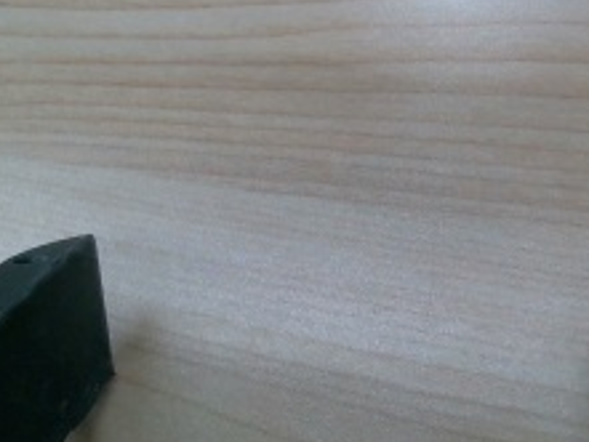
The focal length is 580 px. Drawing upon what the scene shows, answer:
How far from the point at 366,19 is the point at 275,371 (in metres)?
0.08

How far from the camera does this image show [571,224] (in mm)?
105

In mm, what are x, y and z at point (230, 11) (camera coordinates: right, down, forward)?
(-14, -48, 135)

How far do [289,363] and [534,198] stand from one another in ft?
0.18

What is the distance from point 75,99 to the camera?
0.413ft

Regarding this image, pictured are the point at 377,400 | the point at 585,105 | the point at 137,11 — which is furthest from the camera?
the point at 137,11

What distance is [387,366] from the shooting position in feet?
0.32

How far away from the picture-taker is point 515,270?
0.10m

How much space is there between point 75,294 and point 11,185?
0.05 m

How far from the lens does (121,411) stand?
0.10m

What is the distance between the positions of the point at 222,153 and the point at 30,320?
0.06 m

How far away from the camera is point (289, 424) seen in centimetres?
9.3

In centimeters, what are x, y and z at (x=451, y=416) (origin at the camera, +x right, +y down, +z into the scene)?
(2.5, 3.1, 9.1)

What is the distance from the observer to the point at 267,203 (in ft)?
0.36

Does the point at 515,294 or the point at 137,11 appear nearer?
the point at 515,294

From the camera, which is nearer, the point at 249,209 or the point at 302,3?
the point at 249,209

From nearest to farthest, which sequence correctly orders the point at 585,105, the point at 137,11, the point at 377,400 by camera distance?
the point at 377,400
the point at 585,105
the point at 137,11

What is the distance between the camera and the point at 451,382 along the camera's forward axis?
94 millimetres

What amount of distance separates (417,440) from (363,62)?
7.8 centimetres

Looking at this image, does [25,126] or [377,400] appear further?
[25,126]

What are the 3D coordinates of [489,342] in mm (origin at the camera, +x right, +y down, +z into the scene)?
(33, 21, 96)

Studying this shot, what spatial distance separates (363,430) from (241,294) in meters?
0.03

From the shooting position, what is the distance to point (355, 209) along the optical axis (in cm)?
10.9
